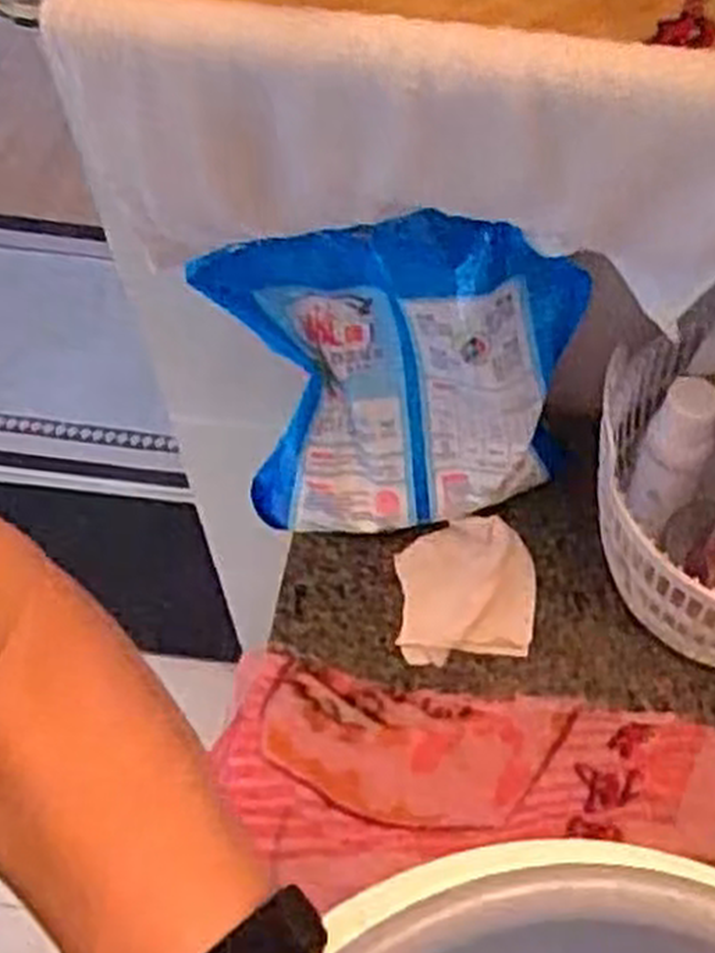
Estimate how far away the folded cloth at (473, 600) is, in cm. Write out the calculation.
Endpoints: (473, 517), (473, 656)
Actual size: about 9.5 cm
Size in the image = 656 - 517 = 139 px
Focal length: about 1040 px
Depth = focal length * actual size / size in the image = 1040 * 9.5 / 139 = 71.1 cm
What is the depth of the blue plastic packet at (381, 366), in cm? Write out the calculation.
Endpoints: (187, 282), (591, 282)
Actual size: about 26.2 cm
Size in the image = 591 - 187 = 404 px
Depth = focal length * actual size / size in the image = 1040 * 26.2 / 404 = 67.4 cm
